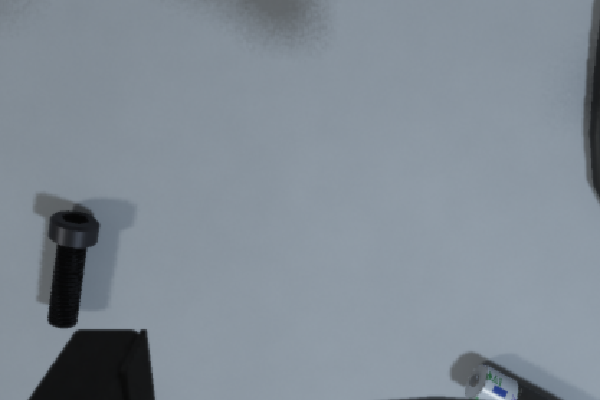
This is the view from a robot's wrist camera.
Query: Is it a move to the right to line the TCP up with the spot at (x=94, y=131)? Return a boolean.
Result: False
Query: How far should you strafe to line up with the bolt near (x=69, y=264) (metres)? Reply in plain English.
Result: The left-right offset of the bolt near (x=69, y=264) with respect to the end effector is 0.093 m left.
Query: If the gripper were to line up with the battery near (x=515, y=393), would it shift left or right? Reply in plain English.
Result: Relative to the gripper, the battery near (x=515, y=393) is on the right.
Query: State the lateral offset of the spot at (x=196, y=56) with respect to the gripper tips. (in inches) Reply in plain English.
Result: For the fingers to line up with the spot at (x=196, y=56), the hand should shift 1.9 in left.
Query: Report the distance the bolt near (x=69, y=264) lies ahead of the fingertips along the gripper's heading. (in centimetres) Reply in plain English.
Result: Counting only the direction the gripper points, the bolt near (x=69, y=264) is ahead of the jaw tips by 10.3 cm.
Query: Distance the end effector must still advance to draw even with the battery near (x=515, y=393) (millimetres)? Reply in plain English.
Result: In the gripper's forward direction, the gap from the tips to the battery near (x=515, y=393) measures 104 mm.
